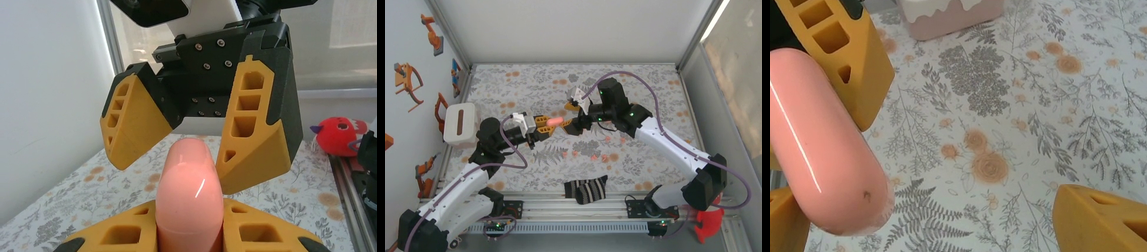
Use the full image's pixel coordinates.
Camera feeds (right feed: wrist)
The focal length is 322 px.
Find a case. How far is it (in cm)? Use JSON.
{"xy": [819, 143], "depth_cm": 8.0}
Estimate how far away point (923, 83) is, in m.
0.509
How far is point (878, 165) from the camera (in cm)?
8.6
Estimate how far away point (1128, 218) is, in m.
0.071
